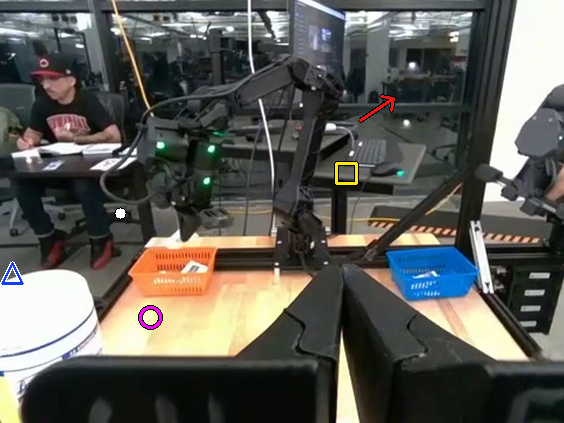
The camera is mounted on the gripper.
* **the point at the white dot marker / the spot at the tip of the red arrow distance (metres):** 2.5
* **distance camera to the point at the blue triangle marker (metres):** 2.6
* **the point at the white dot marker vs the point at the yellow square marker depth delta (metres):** 1.8
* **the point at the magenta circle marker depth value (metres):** 0.7
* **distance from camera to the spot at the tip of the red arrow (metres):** 3.3
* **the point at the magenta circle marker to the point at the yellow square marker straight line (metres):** 0.8
